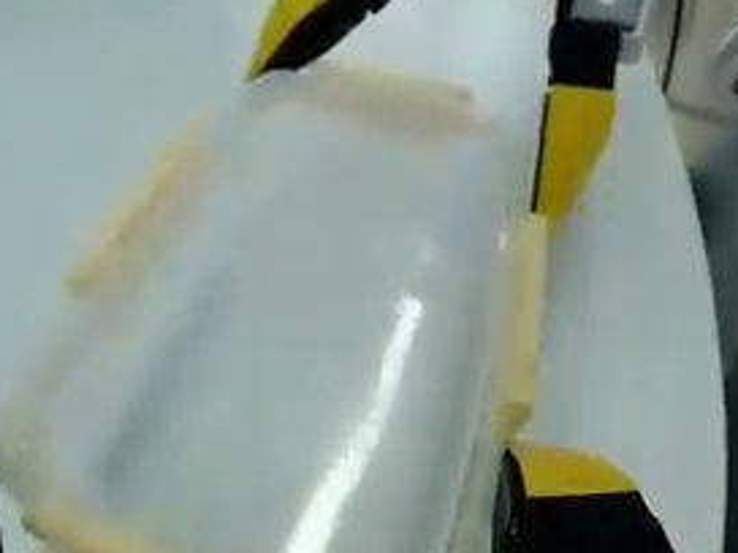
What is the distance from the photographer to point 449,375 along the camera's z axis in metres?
0.19

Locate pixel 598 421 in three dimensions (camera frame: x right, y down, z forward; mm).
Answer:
(88, 56, 201)

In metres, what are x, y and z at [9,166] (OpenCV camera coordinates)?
(-0.192, -0.055, 0.262)

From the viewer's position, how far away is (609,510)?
8.9 centimetres

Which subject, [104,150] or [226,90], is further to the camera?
[226,90]

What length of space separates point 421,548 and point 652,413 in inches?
4.33

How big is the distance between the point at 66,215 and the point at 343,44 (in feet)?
0.72

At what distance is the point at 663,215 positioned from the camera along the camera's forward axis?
0.28m

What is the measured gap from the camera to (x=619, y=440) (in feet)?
0.64

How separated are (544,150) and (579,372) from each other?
0.312 ft

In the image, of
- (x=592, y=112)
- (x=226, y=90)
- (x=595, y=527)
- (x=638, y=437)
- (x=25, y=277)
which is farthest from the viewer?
(x=226, y=90)

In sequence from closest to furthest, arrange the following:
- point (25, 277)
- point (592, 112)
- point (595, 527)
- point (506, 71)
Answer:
point (595, 527) → point (592, 112) → point (25, 277) → point (506, 71)

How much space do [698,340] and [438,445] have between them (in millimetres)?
138

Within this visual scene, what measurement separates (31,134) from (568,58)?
0.28 meters

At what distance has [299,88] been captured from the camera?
0.21m

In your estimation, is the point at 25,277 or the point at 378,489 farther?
the point at 25,277

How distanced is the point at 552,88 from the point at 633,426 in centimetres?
12.8

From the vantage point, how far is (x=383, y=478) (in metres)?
0.16

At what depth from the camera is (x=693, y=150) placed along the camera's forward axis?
158.0cm

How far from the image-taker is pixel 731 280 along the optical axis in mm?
265

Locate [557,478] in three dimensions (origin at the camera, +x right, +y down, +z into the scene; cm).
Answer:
(3.7, 3.9, 10.1)

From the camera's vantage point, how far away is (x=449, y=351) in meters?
0.20

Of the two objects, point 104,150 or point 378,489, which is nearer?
point 378,489
